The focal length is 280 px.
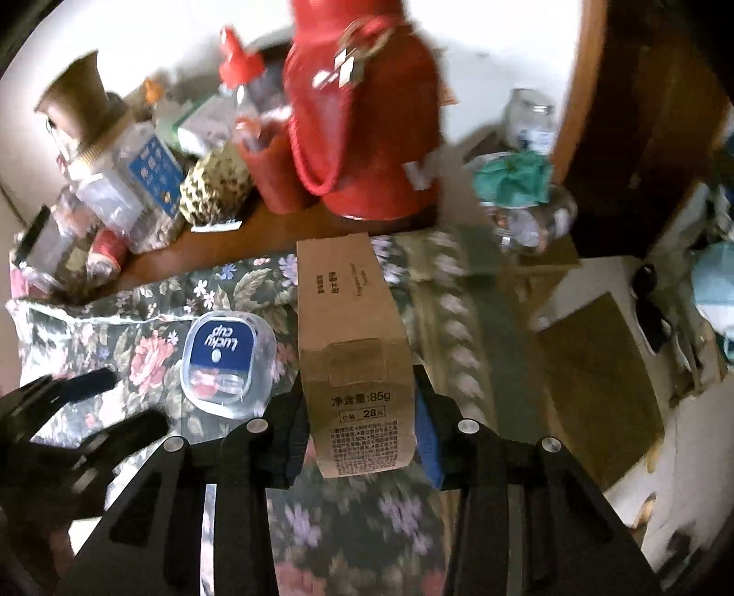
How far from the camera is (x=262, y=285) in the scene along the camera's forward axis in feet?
0.65

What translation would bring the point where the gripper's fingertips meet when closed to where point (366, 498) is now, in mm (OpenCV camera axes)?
(4, 75, 4)

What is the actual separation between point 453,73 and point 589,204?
4.062ft

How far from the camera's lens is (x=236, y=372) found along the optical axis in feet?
0.55

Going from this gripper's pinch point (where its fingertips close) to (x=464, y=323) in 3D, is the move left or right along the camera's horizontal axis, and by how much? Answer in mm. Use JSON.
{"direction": "right", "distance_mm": 66}

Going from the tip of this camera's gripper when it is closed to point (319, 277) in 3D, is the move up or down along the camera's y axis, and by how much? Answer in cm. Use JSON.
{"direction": "up", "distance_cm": 4.8}

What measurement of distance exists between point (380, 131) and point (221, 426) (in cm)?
20.7

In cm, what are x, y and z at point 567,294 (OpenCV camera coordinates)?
(80.6, -3.3, 87.3)

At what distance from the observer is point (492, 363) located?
15.6 centimetres

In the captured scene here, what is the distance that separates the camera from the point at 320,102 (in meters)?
0.13

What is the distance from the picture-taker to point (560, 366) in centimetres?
37.9

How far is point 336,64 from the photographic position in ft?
0.30

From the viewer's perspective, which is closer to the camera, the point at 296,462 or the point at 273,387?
the point at 296,462

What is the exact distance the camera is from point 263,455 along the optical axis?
68 millimetres

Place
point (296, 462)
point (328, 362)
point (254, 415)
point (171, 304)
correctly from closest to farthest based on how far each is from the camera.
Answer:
1. point (296, 462)
2. point (328, 362)
3. point (254, 415)
4. point (171, 304)

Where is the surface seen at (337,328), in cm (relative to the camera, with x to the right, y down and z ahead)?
(-0.7, 0.9, 10.4)

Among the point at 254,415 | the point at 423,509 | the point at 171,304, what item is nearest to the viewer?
the point at 423,509

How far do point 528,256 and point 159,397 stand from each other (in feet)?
1.97

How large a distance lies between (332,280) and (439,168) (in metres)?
0.12

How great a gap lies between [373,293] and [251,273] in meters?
0.13

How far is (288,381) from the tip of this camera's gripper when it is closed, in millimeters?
65

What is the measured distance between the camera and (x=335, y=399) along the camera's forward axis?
9.4 centimetres

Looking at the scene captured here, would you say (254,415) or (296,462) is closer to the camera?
(296,462)

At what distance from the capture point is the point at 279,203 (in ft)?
0.78

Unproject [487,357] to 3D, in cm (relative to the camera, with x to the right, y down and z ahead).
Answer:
(7.9, 3.3, 15.8)

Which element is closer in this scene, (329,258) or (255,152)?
(329,258)

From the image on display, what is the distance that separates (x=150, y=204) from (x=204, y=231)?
0.07 m
